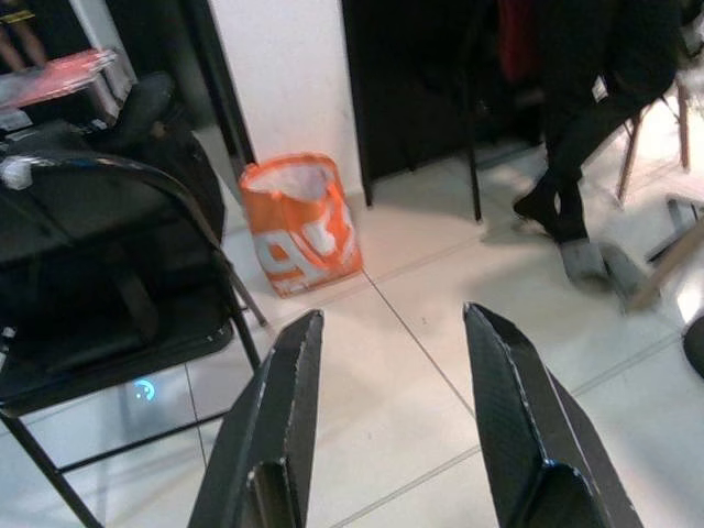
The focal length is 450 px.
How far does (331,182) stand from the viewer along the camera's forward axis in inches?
42.98

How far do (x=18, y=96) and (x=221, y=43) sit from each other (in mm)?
604

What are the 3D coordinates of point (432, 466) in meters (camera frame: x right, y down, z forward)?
(0.147, 0.394, 0.867)

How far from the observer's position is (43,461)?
0.715 metres

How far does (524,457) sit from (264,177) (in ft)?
3.881

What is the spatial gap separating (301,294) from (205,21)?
0.711 metres

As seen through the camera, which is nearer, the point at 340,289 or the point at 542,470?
the point at 542,470

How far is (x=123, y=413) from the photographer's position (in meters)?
0.987

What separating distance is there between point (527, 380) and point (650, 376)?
1.126 metres

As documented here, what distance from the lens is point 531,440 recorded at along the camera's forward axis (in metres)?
0.070

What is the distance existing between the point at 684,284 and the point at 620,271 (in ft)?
0.589

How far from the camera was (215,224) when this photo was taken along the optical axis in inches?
32.78

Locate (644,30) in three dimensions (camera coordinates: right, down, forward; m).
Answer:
(0.622, -0.504, 0.975)

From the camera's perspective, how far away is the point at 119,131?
580mm

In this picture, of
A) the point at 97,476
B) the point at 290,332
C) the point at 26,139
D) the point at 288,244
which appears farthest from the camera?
the point at 288,244

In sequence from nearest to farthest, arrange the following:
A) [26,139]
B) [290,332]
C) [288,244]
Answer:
[290,332] → [26,139] → [288,244]

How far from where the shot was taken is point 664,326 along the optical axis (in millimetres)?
1091

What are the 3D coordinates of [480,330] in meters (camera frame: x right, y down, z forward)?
(0.027, 0.015, 0.100)

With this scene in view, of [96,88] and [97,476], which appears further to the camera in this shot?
[97,476]

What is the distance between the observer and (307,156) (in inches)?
48.50

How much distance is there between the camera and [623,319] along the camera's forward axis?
43.87 inches

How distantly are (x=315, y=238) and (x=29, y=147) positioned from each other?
0.670 m

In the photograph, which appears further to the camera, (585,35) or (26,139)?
(585,35)
